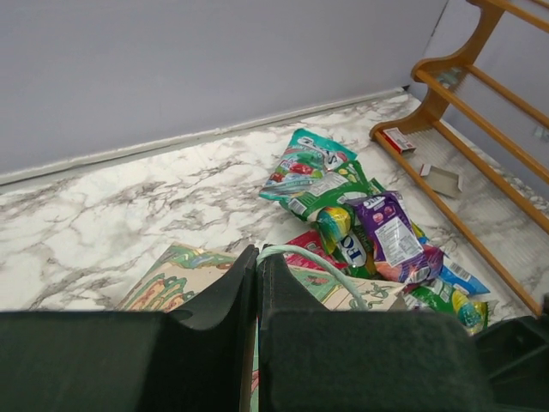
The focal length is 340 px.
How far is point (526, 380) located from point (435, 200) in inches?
18.46

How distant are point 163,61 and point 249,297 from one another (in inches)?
21.65

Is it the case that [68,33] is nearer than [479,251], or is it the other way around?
[68,33]

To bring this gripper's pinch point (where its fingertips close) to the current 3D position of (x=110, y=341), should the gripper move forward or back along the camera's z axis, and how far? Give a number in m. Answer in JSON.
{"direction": "back", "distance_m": 0.118}

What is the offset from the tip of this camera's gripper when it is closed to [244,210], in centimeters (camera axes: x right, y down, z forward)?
(-4.8, -1.8, 40.4)

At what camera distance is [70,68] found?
47.7 centimetres

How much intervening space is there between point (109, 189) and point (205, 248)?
7.74 inches

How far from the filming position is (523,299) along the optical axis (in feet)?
1.621

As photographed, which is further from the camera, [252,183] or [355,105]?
[355,105]

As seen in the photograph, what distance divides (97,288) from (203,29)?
0.419m

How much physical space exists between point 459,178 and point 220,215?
0.455 metres

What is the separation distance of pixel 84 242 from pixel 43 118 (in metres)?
0.205

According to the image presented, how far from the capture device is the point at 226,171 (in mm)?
606

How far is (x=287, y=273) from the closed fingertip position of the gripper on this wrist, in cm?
4.4

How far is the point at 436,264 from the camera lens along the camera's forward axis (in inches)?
17.75

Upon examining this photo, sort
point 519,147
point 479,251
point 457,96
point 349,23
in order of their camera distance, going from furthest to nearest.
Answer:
point 349,23, point 457,96, point 479,251, point 519,147

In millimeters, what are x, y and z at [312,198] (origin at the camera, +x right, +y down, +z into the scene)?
(51, -17, 493)

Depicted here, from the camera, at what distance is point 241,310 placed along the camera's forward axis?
0.255 ft

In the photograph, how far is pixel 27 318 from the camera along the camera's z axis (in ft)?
0.108

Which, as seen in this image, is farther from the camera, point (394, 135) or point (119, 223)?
point (394, 135)

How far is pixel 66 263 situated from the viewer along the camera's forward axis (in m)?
0.454

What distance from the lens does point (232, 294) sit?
8.8 cm

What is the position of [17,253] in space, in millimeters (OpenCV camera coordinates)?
(-355, 59, 454)

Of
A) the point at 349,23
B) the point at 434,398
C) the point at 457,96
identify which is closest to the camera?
the point at 434,398

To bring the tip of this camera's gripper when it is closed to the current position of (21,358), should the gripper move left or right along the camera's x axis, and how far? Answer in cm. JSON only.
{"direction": "left", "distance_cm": 1.6}

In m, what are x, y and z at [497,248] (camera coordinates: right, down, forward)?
(0.377, 0.065, 0.572)

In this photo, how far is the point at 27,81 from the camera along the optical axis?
0.463 m
